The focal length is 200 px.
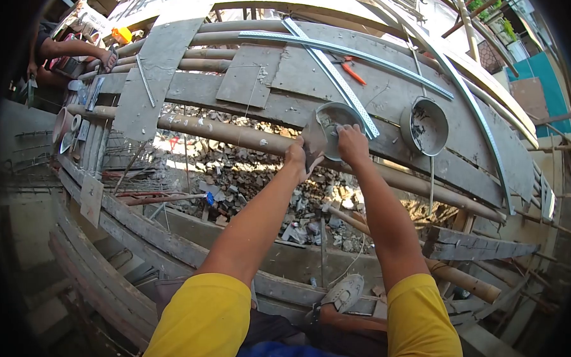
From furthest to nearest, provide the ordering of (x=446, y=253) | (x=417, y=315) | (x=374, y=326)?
(x=446, y=253) → (x=374, y=326) → (x=417, y=315)

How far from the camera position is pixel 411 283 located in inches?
7.80

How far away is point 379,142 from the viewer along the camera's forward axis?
579mm

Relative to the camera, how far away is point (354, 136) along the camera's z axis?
462 millimetres

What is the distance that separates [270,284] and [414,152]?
0.67 m

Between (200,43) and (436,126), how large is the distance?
3.220ft

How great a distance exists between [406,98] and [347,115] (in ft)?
0.82

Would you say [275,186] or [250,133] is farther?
[250,133]

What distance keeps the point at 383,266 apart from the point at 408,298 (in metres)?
0.09

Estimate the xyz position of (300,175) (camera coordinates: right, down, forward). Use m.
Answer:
(0.033, -0.006, 0.432)

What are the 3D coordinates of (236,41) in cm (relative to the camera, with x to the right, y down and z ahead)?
(-19.2, -51.8, 58.9)

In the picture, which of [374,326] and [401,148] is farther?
[401,148]

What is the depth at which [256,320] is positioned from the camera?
1.034ft

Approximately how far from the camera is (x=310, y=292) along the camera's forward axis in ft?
1.91

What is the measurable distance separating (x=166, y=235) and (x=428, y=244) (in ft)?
3.17

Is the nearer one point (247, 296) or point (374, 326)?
point (247, 296)

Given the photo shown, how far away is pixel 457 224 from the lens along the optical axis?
652 mm

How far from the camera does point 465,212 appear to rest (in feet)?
1.96

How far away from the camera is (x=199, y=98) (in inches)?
23.32

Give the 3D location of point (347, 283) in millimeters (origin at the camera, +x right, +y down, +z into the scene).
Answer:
(214, 367, 585)

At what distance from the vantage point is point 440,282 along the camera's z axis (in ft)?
2.04

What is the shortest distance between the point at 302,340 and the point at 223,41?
962mm

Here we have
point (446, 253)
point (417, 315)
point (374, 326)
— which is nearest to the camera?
point (417, 315)
